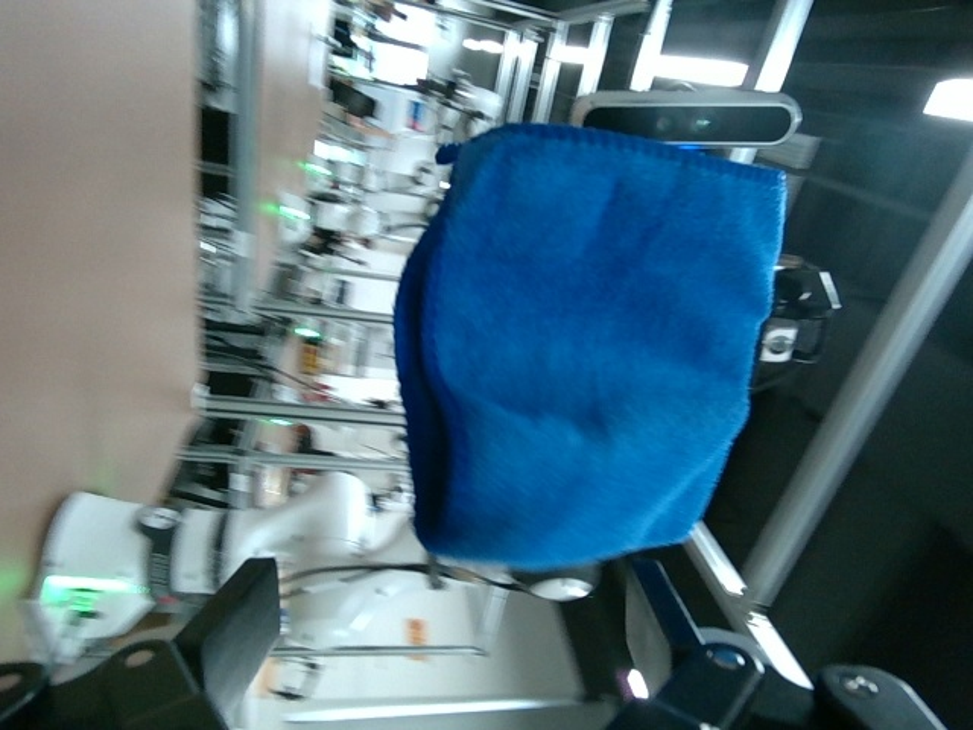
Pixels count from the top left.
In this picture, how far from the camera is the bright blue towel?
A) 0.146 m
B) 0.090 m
A
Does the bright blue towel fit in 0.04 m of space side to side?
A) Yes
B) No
B
